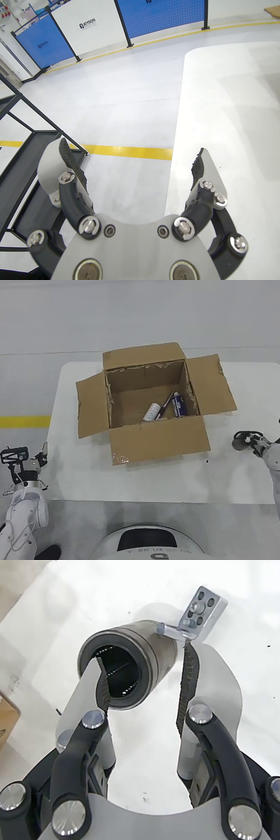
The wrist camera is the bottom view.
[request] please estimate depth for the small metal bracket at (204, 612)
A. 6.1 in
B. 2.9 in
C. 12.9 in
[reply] A. 6.1 in
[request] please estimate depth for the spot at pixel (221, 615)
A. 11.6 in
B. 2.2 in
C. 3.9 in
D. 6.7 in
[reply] D. 6.7 in
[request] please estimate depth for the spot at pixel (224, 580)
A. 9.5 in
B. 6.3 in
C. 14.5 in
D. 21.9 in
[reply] B. 6.3 in
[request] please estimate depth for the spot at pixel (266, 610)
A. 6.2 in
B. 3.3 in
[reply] A. 6.2 in
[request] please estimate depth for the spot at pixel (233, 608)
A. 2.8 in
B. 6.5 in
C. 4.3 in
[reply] B. 6.5 in
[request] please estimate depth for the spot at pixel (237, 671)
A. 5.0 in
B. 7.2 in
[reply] B. 7.2 in
